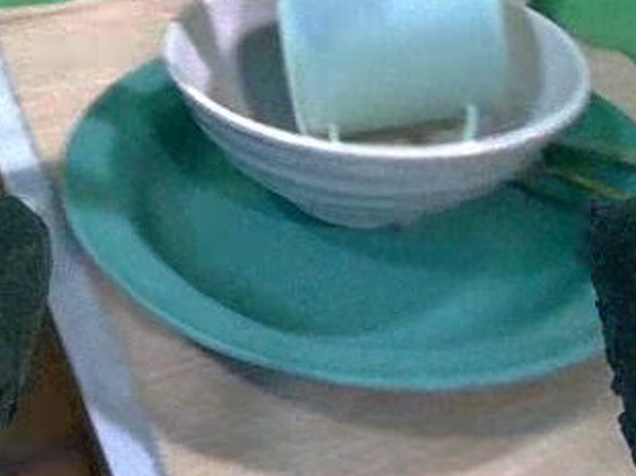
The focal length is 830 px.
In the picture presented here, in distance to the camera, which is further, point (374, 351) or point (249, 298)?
point (249, 298)

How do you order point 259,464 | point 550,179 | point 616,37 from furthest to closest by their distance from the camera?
point 616,37 > point 550,179 > point 259,464

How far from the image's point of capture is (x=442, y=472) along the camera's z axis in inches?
9.68

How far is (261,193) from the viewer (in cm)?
33.3

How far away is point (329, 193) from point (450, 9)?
0.262ft

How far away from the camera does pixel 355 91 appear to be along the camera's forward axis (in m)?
0.299

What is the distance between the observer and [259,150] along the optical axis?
267 mm

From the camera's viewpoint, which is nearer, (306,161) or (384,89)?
(306,161)

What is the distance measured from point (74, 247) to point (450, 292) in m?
0.140

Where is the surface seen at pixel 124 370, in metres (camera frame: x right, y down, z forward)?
(-0.064, 0.043, 0.271)

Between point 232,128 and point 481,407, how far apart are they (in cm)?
11.6

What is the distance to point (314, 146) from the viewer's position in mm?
253

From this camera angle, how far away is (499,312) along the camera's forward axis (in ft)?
0.931

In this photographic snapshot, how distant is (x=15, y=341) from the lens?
88 mm

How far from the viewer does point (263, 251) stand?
30.9 cm

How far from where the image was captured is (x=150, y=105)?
0.345 metres

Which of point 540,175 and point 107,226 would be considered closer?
point 107,226

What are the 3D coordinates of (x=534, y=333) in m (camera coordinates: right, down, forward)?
(0.064, 0.029, 0.259)

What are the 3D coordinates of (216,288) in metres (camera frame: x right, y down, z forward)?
(-0.035, 0.017, 0.285)

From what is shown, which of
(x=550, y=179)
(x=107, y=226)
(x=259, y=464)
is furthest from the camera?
(x=550, y=179)

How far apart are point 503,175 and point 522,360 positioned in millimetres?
65

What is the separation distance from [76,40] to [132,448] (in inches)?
10.90

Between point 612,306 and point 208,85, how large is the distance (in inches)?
9.55
